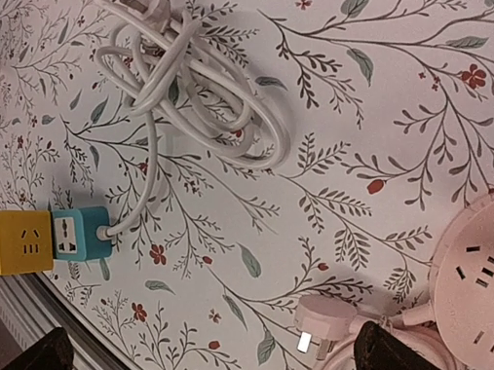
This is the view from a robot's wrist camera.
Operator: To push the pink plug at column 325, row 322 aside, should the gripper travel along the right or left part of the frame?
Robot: right
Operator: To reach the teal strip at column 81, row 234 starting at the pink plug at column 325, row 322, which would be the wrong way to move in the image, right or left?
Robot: right
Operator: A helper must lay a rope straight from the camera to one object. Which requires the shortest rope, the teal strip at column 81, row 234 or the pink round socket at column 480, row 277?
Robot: the pink round socket
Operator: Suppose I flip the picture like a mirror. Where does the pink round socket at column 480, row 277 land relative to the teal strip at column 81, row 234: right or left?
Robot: left
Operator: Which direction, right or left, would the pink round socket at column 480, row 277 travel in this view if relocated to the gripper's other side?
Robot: left
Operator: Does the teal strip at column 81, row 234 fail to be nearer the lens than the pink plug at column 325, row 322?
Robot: yes
